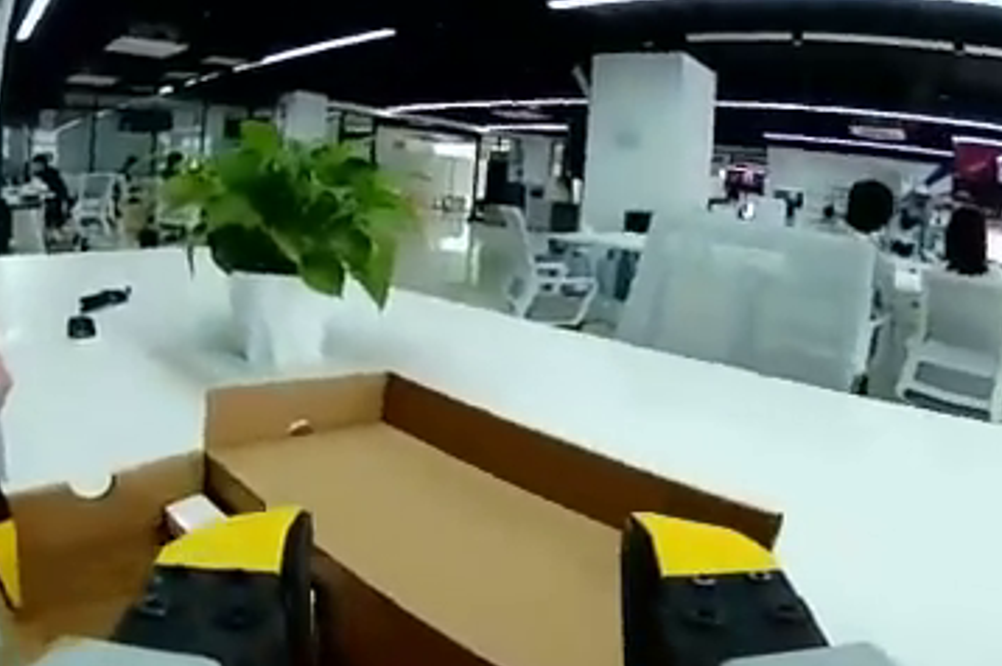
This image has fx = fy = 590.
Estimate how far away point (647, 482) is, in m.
0.303
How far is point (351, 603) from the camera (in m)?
0.230
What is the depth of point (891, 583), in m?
0.303
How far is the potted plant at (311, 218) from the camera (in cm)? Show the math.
Actual span ≈ 24.3 cm
Opposite edges: (231, 280), (376, 170)
Span in the image = √((376 - 231)² + (280 - 170)²) = 182 px
Distance from the camera = focal length · actual span / span in the image = 590 · 24.3 / 182 = 78.8 cm
